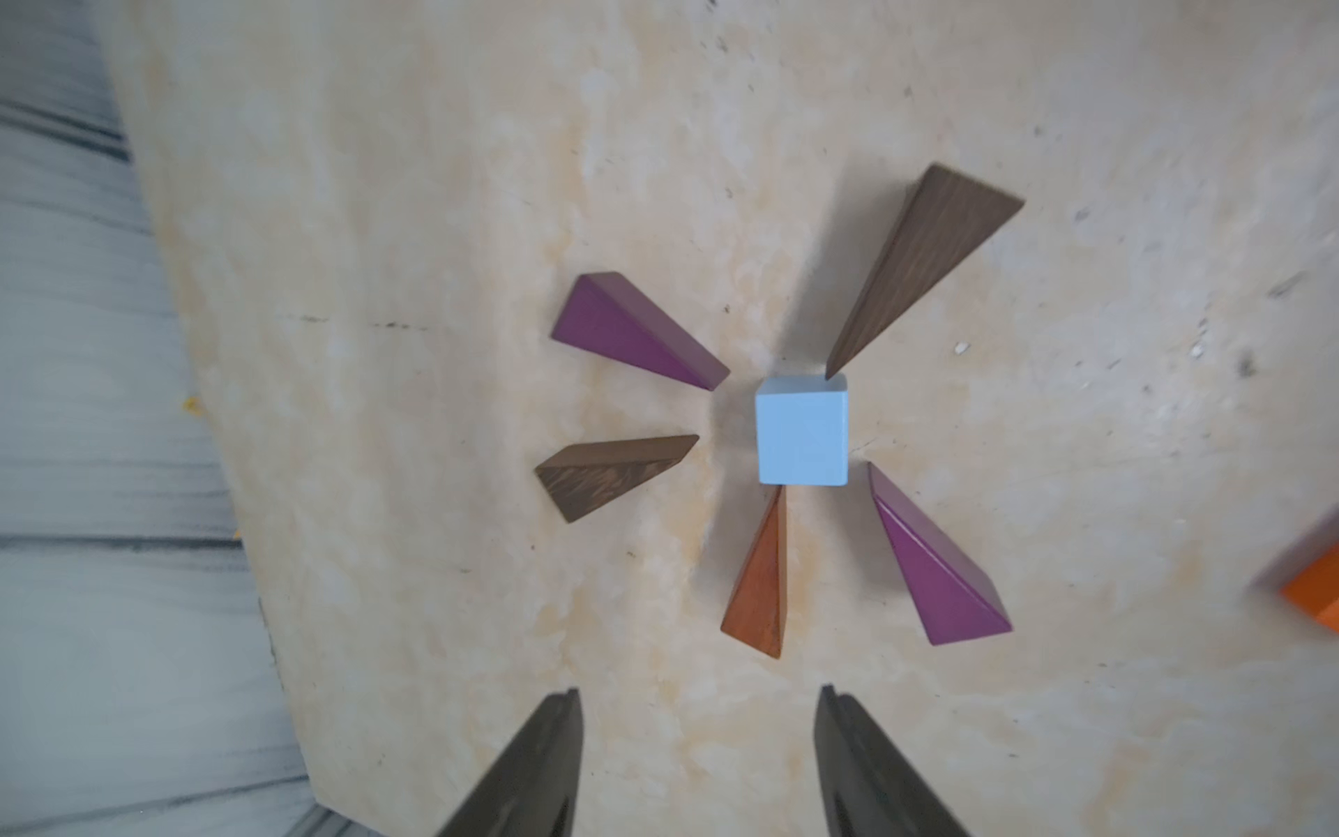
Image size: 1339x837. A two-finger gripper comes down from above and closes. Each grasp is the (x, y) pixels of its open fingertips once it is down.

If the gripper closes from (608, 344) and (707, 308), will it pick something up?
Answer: No

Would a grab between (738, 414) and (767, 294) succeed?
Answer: No

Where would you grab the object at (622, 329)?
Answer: [[645, 383], [667, 266]]

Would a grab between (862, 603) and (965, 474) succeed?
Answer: Yes

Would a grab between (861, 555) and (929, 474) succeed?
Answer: Yes

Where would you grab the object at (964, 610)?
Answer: [[866, 577], [962, 507]]

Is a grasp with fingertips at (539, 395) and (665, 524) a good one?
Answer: Yes

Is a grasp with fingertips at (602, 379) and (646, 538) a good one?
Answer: Yes

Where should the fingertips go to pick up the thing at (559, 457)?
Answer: [[619, 413], [640, 511]]

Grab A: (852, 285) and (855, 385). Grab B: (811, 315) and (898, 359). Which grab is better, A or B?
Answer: B

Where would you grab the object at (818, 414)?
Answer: [[808, 315], [895, 365]]

